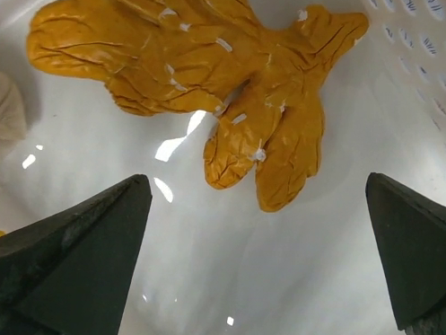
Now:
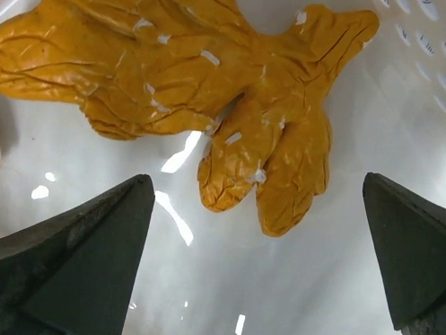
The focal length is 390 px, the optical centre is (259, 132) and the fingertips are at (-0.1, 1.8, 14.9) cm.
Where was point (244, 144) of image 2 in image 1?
[248, 124]
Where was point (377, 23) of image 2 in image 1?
[367, 24]
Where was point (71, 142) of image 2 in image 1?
[89, 120]
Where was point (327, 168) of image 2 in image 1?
[319, 151]
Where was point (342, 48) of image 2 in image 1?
[337, 42]
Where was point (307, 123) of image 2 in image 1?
[304, 108]
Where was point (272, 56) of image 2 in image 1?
[277, 46]
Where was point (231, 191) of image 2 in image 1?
[234, 169]
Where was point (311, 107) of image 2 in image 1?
[309, 93]
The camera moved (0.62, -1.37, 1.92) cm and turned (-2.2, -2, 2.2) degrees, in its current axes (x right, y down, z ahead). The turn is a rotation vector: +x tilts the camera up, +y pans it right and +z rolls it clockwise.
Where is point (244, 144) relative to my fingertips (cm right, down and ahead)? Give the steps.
Match in image 1: (248, 124)
Lens distortion: small
With the camera's turn undone = (248, 124) rotated by (2.2, 2, -2.2) degrees = (261, 109)
Shift in y = 109 - 144 = -35 px
Pixels from centre = 109 - 132 = -23 px
Depth = (focal length * move down - pixels from centre * move ahead) / shift = (390 * (-1.37) - (-23) * 1.92) / (-35) = (-534.3 - (-44.16)) / (-35) = -490.14 / (-35) = 14.0 cm
Right of the camera = (x - centre x) * depth / focal length = (244 - 259) * 14.0 / 390 = -0.5 cm
Down from the camera = (y - centre y) * depth / focal length = (144 - 132) * 14.0 / 390 = 0.4 cm
Offset = (right, down, depth) - fingertips = (-0.5, 0.4, 14.0) - (-0.1, 1.8, 14.9) = (-0.4, -1.4, -0.9) cm
Between the fingers? maybe
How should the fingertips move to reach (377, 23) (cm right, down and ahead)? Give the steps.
Match in image 1: (367, 24)
Lens distortion: small
With the camera's turn undone = (367, 24) rotated by (2.2, 2, -2.2) degrees = (379, 2)
Shift in y = 2 - 23 = -21 px
Pixels from centre = 2 - 132 = -130 px
Depth = (focal length * move down - pixels from centre * move ahead) / shift = (390 * (-1.37) - (-130) * 1.92) / (-21) = (-534.3 - (-249.6)) / (-21) = -284.7 / (-21) = 13.6 cm
Right of the camera = (x - centre x) * depth / focal length = (377 - 259) * 13.6 / 390 = 4.1 cm
Down from the camera = (y - centre y) * depth / focal length = (23 - 132) * 13.6 / 390 = -3.8 cm
Offset = (right, down, depth) - fingertips = (4.1, -3.8, 13.6) - (-0.1, 1.8, 14.9) = (4.2, -5.6, -1.3) cm
Between the fingers? no
